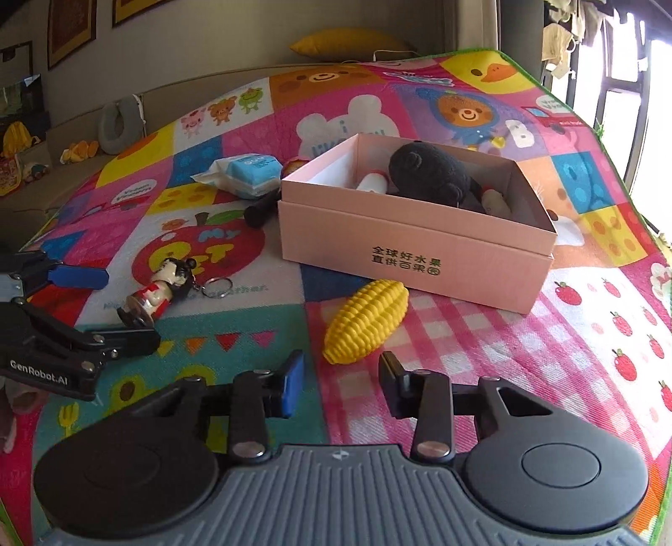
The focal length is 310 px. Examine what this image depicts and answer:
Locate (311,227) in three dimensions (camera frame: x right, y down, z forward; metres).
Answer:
(-0.021, -0.041, 0.221)

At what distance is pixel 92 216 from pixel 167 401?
440 millimetres

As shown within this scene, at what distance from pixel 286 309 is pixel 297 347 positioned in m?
0.034

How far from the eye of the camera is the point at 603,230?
1.058ft

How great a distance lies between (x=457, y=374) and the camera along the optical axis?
0.164 m

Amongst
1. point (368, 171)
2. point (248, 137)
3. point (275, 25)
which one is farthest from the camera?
point (275, 25)

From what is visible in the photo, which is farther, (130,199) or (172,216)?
(130,199)

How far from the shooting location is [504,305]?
0.203 m

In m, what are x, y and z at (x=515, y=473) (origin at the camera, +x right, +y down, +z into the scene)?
(0.033, 0.036, 0.045)

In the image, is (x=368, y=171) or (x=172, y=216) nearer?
(x=172, y=216)

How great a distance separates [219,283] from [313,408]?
129mm

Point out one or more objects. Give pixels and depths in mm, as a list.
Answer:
- yellow toy corn (367, 321): 161 mm
- colourful mat (588, 357): 166 mm
- black plush toy (428, 174): 282 mm
- pink box (415, 239): 199 mm

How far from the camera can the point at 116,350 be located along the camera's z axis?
142 mm

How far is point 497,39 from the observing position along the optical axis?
474 mm

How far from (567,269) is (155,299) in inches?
14.04

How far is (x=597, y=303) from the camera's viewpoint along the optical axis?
0.215 m

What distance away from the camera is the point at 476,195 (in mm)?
324

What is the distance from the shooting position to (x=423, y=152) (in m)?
0.287
